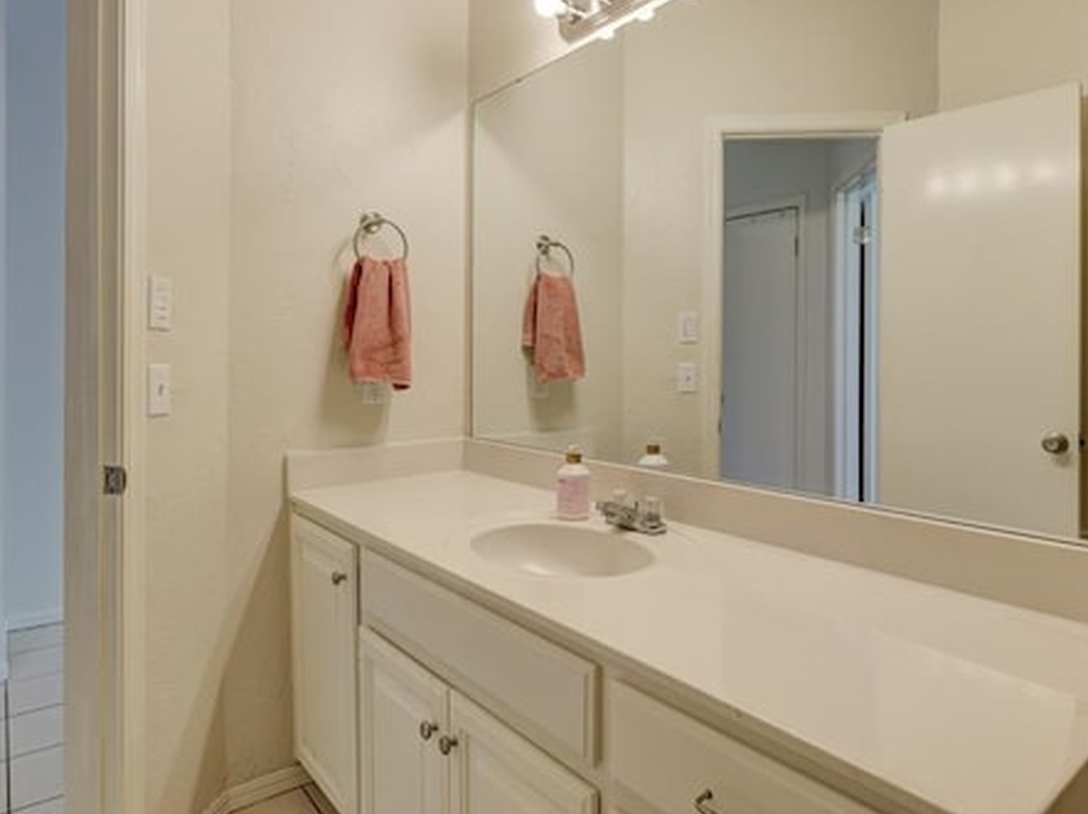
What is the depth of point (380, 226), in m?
1.947
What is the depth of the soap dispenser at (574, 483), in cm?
158.3
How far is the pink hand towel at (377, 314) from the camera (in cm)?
189.3
